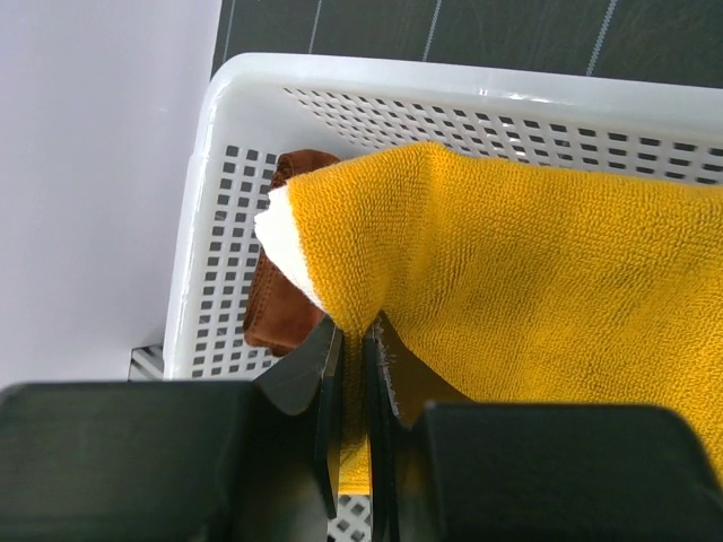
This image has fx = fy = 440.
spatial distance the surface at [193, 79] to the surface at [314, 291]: 40.4 cm.
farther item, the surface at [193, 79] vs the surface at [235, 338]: The surface at [193, 79].
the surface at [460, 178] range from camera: 13.2 cm.
